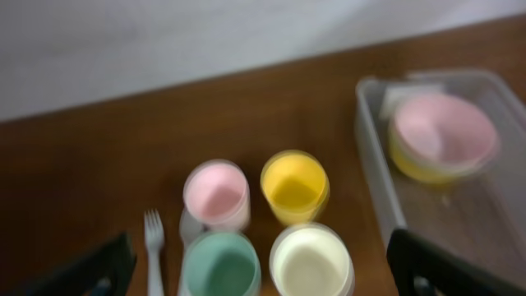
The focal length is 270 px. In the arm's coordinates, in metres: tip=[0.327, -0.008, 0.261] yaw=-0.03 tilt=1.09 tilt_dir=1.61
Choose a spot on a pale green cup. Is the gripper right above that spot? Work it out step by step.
Pale green cup: at (222, 270)
Going straight down, the gripper lands: below the image
Error right in the image: about -0.082 m
Error up in the image: about 0.045 m
Image right, in the arm's axes = (cos(yaw), sin(yaw)) = (cos(-0.03), sin(-0.03)) = (1.000, -0.030)
Image up, in the arm's axes = (-sin(yaw), cos(yaw)) = (0.030, 1.000)
Move = error right * image right + error up * image up = -0.082 * (1.000, -0.030) + 0.045 * (0.030, 1.000) = (-0.081, 0.047) m
New position = tip + move = (0.327, -0.008) + (-0.081, 0.047) = (0.246, 0.039) m
Length of the move = sqrt((-0.081)^2 + 0.047^2) = 0.094 m
Lined up (within 0.02 m)? 0.094 >= 0.02, so no
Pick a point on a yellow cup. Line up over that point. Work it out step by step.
Yellow cup: at (294, 181)
Going straight down, the gripper lands: below the image
Error right in the image: about 0.015 m
Error up in the image: about 0.153 m
Image right, in the arm's axes = (cos(yaw), sin(yaw)) = (cos(-0.03), sin(-0.03)) = (1.000, -0.030)
Image up, in the arm's axes = (-sin(yaw), cos(yaw)) = (0.030, 1.000)
Move = error right * image right + error up * image up = 0.015 * (1.000, -0.030) + 0.153 * (0.030, 1.000) = (0.020, 0.153) m
New position = tip + move = (0.327, -0.008) + (0.020, 0.153) = (0.347, 0.145) m
Length of the move = sqrt(0.020^2 + 0.153^2) = 0.154 m
Lined up before moving (within 0.02 m)? 0.154 >= 0.02, so no
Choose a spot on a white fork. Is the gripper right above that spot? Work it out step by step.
White fork: at (154, 233)
Going straight down, the gripper lands: below the image
Error right in the image: about -0.189 m
Error up in the image: about 0.096 m
Image right, in the arm's axes = (cos(yaw), sin(yaw)) = (cos(-0.03), sin(-0.03)) = (1.000, -0.030)
Image up, in the arm's axes = (-sin(yaw), cos(yaw)) = (0.030, 1.000)
Move = error right * image right + error up * image up = -0.189 * (1.000, -0.030) + 0.096 * (0.030, 1.000) = (-0.186, 0.102) m
New position = tip + move = (0.327, -0.008) + (-0.186, 0.102) = (0.141, 0.094) m
Length of the move = sqrt((-0.186)^2 + 0.102^2) = 0.212 m
Lined up (within 0.02 m)? 0.212 >= 0.02, so no
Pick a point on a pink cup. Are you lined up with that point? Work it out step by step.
Pink cup: at (216, 196)
Going straight down, the gripper lands: below the image
Error right in the image: about -0.092 m
Error up in the image: about 0.133 m
Image right, in the arm's axes = (cos(yaw), sin(yaw)) = (cos(-0.03), sin(-0.03)) = (1.000, -0.030)
Image up, in the arm's axes = (-sin(yaw), cos(yaw)) = (0.030, 1.000)
Move = error right * image right + error up * image up = -0.092 * (1.000, -0.030) + 0.133 * (0.030, 1.000) = (-0.088, 0.136) m
New position = tip + move = (0.327, -0.008) + (-0.088, 0.136) = (0.239, 0.128) m
Length of the move = sqrt((-0.088)^2 + 0.136^2) = 0.162 m
Lined up (within 0.02 m)? 0.162 >= 0.02, so no
